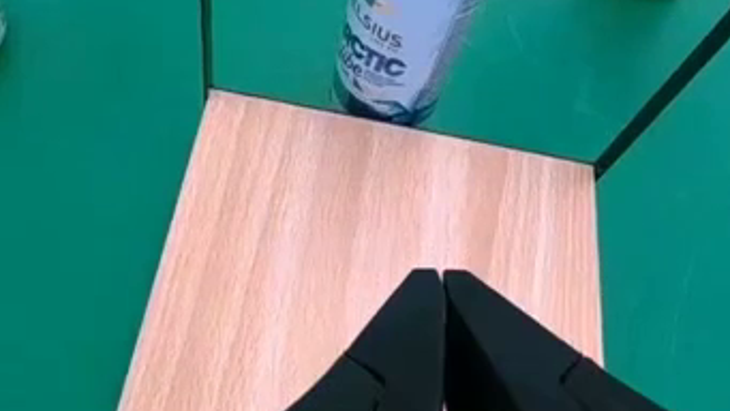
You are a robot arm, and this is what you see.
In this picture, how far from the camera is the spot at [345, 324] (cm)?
29.1

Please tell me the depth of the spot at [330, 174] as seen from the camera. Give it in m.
0.321

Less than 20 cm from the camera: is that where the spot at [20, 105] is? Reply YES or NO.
NO

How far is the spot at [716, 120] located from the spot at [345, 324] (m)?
0.294

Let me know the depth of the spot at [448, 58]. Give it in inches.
12.2

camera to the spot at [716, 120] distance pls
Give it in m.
0.438

